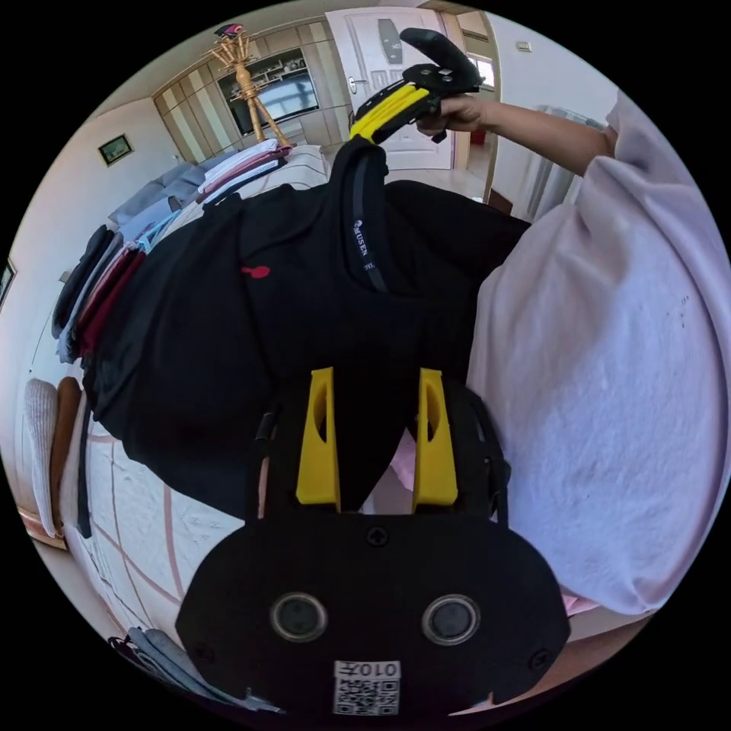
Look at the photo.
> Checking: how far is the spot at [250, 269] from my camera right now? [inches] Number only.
9
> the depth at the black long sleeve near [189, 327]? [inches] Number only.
7
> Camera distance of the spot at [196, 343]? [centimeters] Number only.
18
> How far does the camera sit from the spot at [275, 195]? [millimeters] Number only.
305
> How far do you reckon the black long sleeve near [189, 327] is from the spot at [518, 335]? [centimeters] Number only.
29
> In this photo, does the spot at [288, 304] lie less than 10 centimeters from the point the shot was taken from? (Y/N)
N
